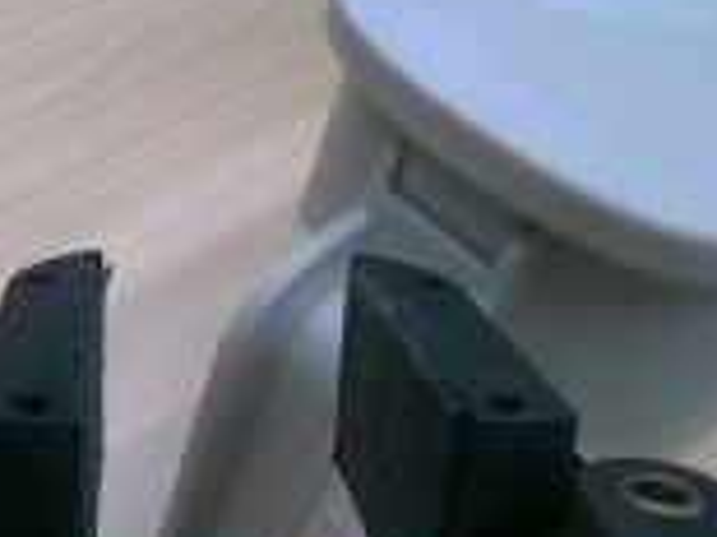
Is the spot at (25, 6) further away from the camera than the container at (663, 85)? yep
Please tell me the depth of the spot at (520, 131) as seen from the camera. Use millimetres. 119 millimetres
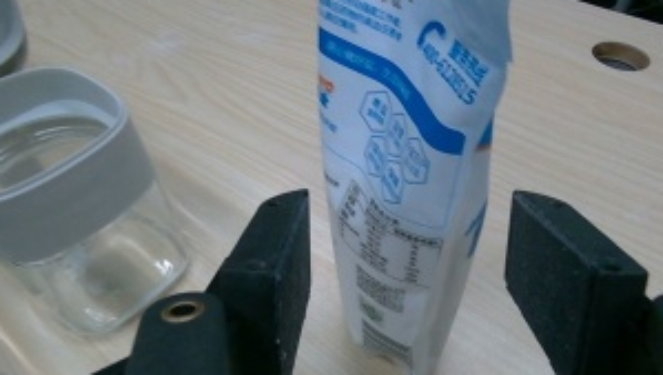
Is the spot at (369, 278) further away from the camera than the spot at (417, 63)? yep
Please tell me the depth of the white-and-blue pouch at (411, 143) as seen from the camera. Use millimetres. 126 millimetres
